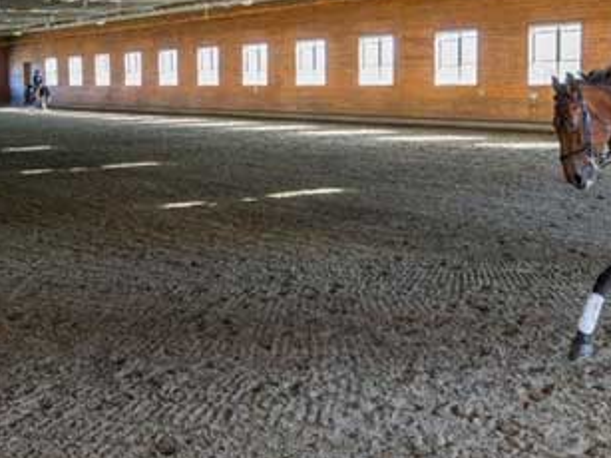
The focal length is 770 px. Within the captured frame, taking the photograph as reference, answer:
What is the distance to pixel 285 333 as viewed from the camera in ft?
15.6

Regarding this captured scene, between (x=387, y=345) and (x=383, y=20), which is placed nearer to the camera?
(x=387, y=345)

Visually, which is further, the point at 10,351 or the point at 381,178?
the point at 381,178

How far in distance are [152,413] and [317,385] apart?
813 millimetres

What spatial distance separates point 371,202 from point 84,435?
20.5 ft

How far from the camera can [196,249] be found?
23.0 ft

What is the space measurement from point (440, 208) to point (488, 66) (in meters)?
11.9

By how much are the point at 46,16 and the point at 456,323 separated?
2943 cm

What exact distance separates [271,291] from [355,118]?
59.9 ft

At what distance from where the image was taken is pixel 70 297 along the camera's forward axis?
559 centimetres

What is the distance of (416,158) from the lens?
1365 cm

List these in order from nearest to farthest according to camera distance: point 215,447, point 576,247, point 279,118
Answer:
point 215,447, point 576,247, point 279,118

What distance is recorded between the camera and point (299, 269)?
20.5ft

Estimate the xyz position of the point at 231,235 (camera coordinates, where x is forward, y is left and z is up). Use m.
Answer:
(7.56, 0.71, -0.05)

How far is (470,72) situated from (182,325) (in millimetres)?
16857

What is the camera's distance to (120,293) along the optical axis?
568 centimetres

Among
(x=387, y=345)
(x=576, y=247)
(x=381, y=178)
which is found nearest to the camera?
(x=387, y=345)

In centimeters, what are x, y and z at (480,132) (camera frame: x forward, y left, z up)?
(1890, -437, 242)

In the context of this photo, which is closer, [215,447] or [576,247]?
[215,447]

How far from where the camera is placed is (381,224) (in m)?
8.05

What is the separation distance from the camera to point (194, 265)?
21.1ft

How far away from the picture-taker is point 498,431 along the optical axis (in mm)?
3415

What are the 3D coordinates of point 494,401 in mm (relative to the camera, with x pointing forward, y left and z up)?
(3717, -893, -798)
